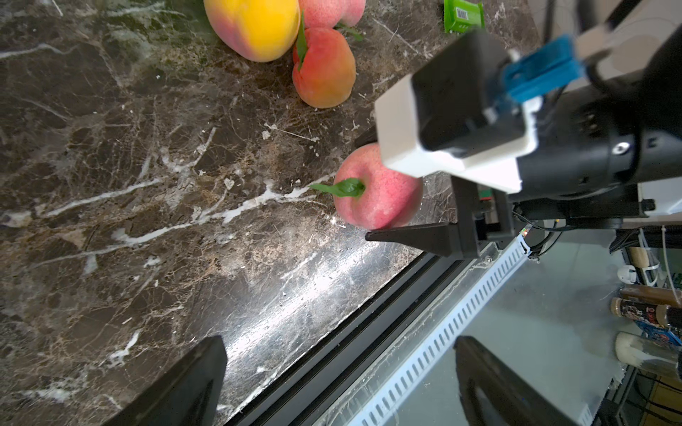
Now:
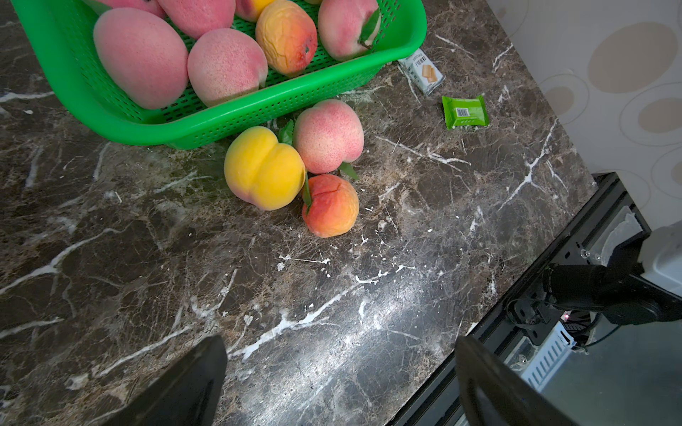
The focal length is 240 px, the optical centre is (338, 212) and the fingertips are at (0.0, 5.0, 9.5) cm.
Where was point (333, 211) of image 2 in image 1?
[332, 62]
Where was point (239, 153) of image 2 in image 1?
out of view
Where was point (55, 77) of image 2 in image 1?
out of view
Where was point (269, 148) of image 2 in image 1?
out of view
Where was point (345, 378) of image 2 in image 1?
[330, 256]
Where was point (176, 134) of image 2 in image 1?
out of view
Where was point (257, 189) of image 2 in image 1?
[245, 14]
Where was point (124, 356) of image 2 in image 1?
[78, 199]
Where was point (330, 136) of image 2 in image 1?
out of view
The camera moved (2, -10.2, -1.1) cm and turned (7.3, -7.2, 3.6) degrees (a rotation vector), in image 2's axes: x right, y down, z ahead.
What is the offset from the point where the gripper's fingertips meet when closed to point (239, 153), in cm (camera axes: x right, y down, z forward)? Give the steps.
Same point in image 1: out of view, so can't triangulate
Estimated depth ≈ 23.0 cm
Right of the camera ≈ -9.5 cm
Down from the camera ≈ -5.3 cm
From the fingertips = (right, down, depth) - fingertips = (-9.5, -5.3, 23.0) - (0.0, 5.0, 9.5) = (-9.5, -10.3, 13.5) cm
Would closing now pinch that exact spot? no
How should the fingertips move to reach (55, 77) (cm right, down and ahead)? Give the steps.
Same point in image 1: out of view, so can't triangulate
Estimated depth ≈ 17.5 cm
Right of the camera ≈ -20.8 cm
Down from the camera ≈ -9.3 cm
From the fingertips = (right, down, depth) - fingertips = (-20.8, -9.3, 17.5) - (0.0, 5.0, 9.5) = (-20.8, -14.3, 8.0) cm
Would closing now pinch that exact spot? no
